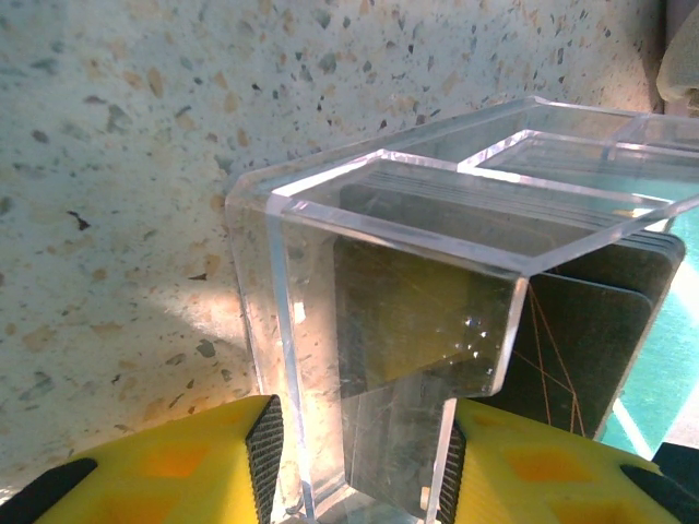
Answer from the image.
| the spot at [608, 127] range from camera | 9.7 centimeters. |
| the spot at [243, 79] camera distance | 6.6 centimeters. |
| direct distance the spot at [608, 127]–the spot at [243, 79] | 8.2 centimeters. |
